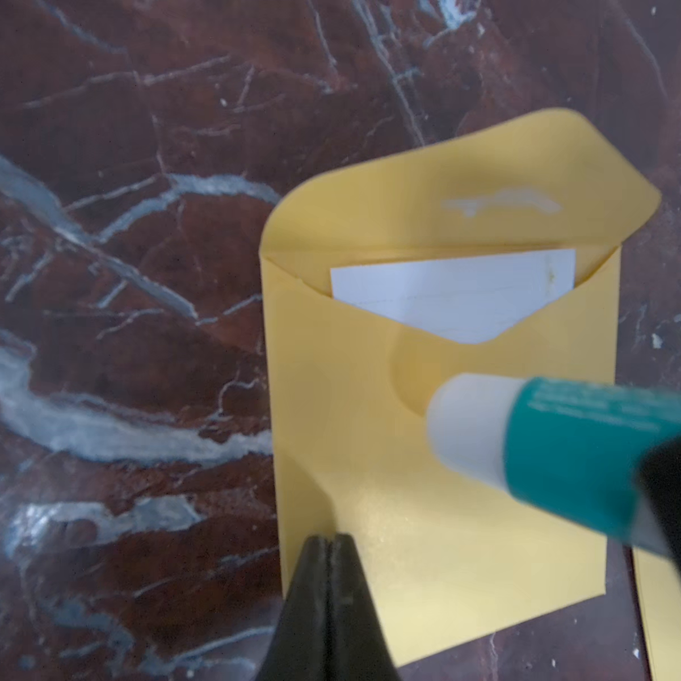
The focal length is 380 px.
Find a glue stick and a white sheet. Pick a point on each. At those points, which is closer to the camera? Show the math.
Glue stick: pixel (572, 448), depth: about 5.9 cm
White sheet: pixel (452, 293), depth: about 10.3 cm
Comparison: 5.9 < 10.3
Answer: glue stick
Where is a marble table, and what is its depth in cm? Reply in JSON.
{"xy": [23, 235], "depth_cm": 7.3}
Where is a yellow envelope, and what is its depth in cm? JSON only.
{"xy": [434, 530], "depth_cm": 10.9}
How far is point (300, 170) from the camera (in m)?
0.089
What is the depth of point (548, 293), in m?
0.113
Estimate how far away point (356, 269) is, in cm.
9.5
